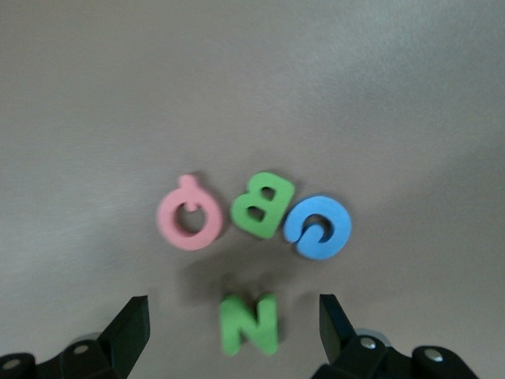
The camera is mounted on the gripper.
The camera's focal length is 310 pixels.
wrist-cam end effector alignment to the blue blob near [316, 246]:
4 cm to the right / 3 cm up
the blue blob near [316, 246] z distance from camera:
15 cm
